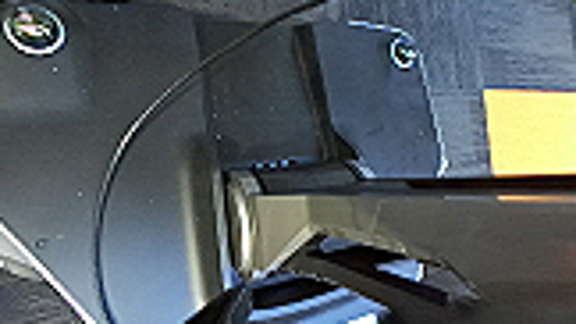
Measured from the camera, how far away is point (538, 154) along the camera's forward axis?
118.1cm

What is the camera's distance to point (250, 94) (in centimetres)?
49.1

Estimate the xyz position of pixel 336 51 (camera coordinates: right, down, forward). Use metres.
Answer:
(0.081, -0.185, 0.539)

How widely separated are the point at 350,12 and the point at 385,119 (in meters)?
0.486

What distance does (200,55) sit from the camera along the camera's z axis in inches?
18.84

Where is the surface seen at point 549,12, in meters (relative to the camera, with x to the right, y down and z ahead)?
(1.054, -0.603, 1.293)

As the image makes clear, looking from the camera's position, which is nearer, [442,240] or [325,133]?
[442,240]

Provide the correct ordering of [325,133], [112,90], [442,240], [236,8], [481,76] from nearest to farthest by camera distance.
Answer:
1. [442,240]
2. [112,90]
3. [325,133]
4. [236,8]
5. [481,76]

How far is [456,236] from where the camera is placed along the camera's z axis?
0.481 feet

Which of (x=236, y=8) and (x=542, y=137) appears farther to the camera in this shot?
(x=542, y=137)

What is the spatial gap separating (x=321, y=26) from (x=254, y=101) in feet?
0.581

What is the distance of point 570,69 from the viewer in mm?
1331

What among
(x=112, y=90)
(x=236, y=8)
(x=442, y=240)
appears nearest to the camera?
(x=442, y=240)

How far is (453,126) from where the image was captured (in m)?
1.028

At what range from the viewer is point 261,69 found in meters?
0.514

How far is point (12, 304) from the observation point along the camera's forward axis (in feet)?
1.720

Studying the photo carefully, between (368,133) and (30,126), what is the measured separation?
450mm

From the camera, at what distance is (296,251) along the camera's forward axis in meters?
0.275

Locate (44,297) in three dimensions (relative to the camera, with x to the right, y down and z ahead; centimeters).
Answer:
(-42.2, 23.4, 54.3)

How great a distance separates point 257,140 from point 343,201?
0.277 metres

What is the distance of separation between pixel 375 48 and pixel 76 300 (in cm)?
57.0

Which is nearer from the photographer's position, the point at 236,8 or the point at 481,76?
the point at 236,8

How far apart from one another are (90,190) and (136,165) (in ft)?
0.178
